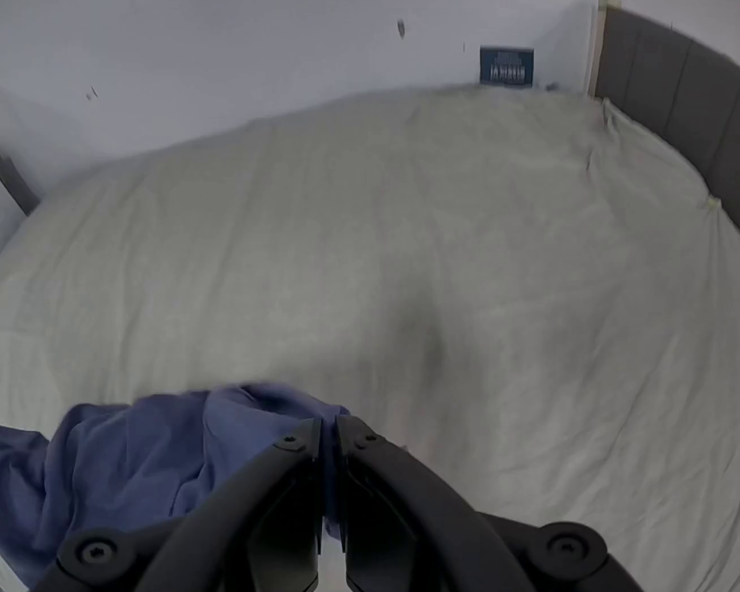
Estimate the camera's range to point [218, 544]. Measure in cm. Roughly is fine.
Roughly 4 cm
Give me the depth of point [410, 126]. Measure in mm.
Roughly 615 mm
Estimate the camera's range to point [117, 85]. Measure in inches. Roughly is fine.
Roughly 25 in
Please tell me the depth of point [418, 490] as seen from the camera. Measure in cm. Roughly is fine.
Roughly 7 cm
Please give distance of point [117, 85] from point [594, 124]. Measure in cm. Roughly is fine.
Roughly 133 cm
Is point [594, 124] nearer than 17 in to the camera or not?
No
